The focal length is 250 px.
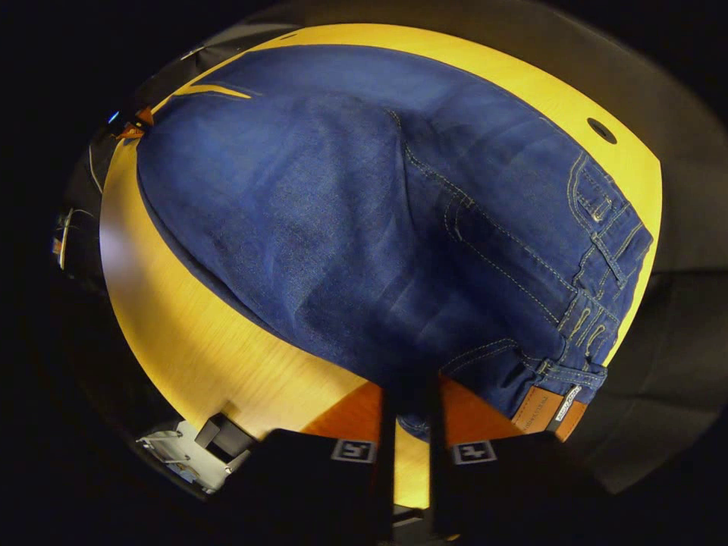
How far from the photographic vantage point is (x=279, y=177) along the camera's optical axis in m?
0.140

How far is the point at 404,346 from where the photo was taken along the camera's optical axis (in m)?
0.129

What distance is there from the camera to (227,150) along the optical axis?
0.146m

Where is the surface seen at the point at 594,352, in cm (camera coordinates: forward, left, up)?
(11.2, -17.1, -6.9)

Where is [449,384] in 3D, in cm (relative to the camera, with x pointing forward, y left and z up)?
(11.0, -4.3, -6.7)

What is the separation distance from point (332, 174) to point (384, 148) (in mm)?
41

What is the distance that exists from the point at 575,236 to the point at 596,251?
0.027 meters

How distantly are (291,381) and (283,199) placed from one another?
0.457ft

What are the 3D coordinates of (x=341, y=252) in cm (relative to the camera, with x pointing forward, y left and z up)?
(13.3, 1.2, 1.3)

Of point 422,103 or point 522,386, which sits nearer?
point 522,386

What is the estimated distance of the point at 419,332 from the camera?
0.130 m

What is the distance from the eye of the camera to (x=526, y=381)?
116mm

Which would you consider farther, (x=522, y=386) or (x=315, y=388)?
(x=315, y=388)

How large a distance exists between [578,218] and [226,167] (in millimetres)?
277

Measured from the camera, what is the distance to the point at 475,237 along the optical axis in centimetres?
14.0

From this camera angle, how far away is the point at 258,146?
0.143 metres

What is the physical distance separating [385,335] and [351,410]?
52mm

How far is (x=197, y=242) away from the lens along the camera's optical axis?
14.9 cm

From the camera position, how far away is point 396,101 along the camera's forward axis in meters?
0.160

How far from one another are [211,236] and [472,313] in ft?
0.602
